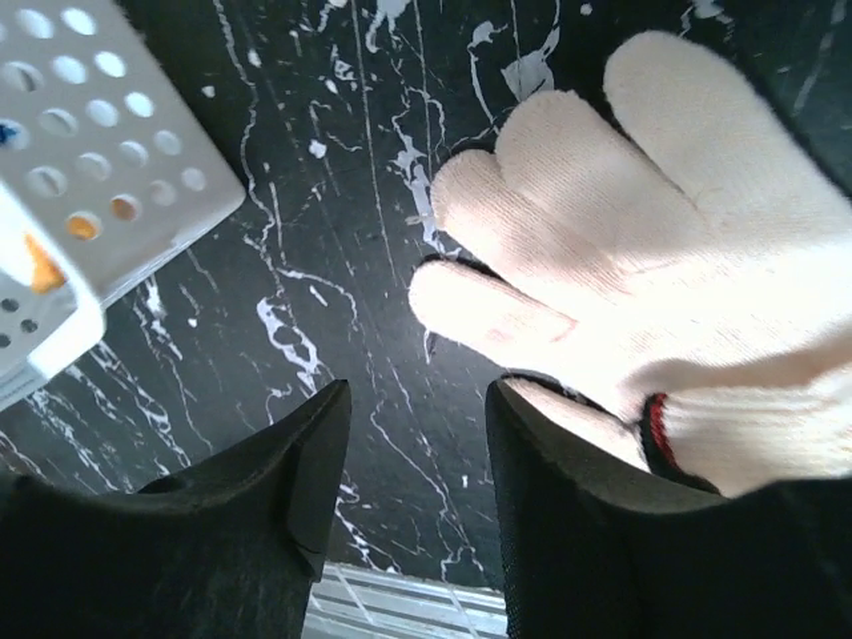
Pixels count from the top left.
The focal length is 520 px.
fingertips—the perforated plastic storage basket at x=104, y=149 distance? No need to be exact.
13 centimetres.
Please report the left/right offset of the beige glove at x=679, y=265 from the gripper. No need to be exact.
8 centimetres right.
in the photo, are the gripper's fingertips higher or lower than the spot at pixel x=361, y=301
Lower.
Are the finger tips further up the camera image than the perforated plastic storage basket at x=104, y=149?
No.
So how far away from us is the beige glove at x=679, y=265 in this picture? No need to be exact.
16 centimetres.
